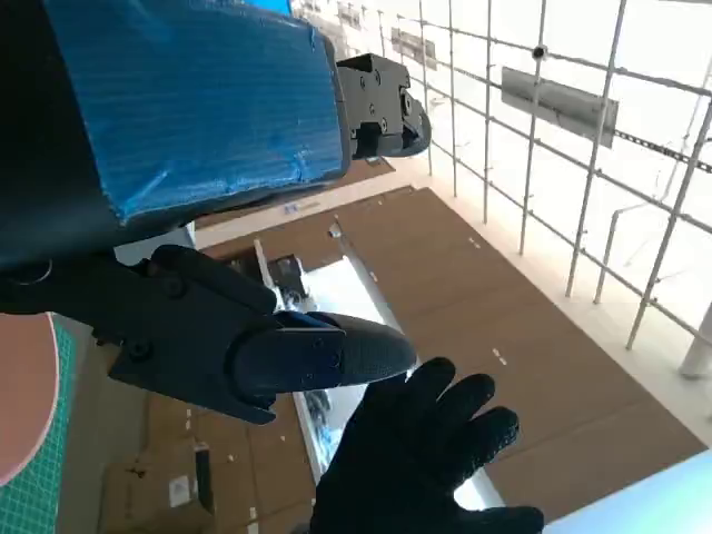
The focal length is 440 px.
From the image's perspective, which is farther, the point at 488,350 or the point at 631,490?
the point at 488,350

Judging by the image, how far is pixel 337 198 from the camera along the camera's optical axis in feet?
13.684

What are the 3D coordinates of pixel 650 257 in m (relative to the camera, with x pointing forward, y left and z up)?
(2.463, -1.685, 0.071)

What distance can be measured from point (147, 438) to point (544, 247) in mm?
2859

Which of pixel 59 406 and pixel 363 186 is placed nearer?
pixel 59 406

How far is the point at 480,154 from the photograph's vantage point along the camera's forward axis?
370.3 centimetres

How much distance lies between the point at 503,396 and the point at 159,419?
70.12 inches

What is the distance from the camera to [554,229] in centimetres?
305.5

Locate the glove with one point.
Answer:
(417, 456)

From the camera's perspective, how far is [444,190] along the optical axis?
13.371 feet

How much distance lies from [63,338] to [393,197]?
11.627 feet

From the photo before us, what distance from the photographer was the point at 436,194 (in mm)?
3872

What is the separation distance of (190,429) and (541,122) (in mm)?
2893

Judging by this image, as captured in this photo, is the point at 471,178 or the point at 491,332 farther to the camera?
the point at 471,178

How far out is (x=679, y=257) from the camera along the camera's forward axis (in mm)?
2289

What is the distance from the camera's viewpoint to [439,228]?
3411 millimetres

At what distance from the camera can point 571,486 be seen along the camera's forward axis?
69.39 inches

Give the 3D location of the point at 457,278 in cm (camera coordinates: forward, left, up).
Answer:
(290.3, -68.7, -5.8)
